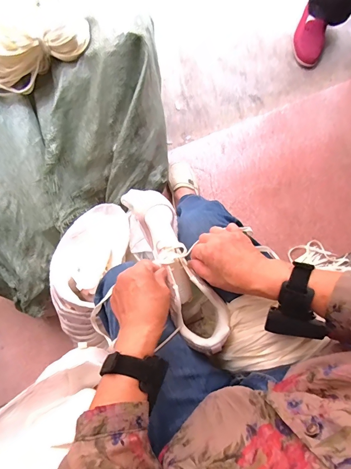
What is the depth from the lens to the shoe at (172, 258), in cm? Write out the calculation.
Edges: (132, 190), (219, 351)
Actual size parallel to the image plane ≈ 27.7 cm
Apparent size = √((219 - 132)² + (351 - 190)²) = 183 px
Focal length ≈ 320 px
Distance = focal length · actual size / apparent size = 320 · 27.7 / 183 = 48.4 cm
